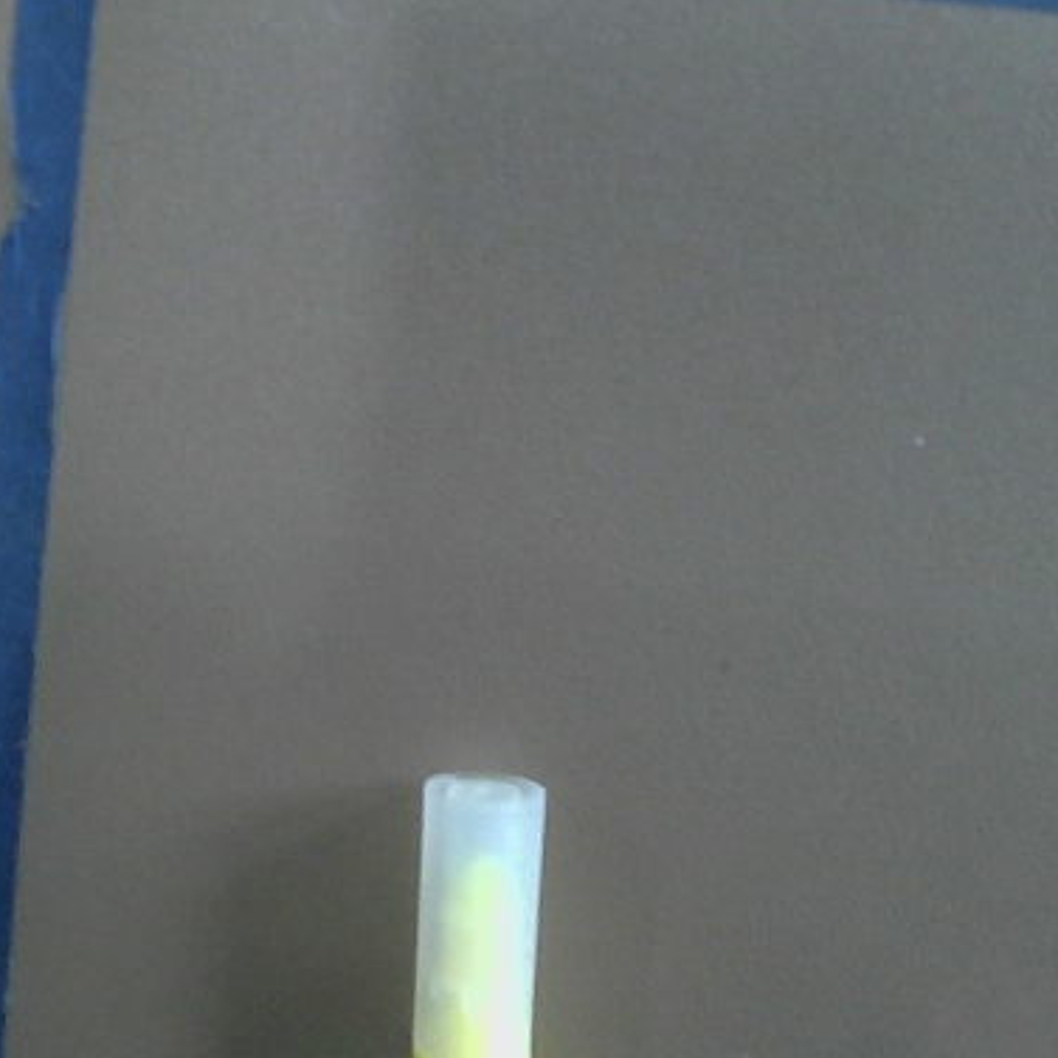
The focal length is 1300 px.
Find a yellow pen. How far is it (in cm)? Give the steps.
Location: (485, 820)
Edge pixels: (413, 1026), (529, 1032)
Size in the image = √((529 − 413)² + (1032 − 1026)²) = 116 px
True size ≈ 1.5 cm
Distance = focal length × true size / size in the image = 1300 × 1.5 / 116 = 16.8 cm
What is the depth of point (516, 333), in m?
0.168
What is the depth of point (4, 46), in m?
0.166
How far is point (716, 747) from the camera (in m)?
0.173
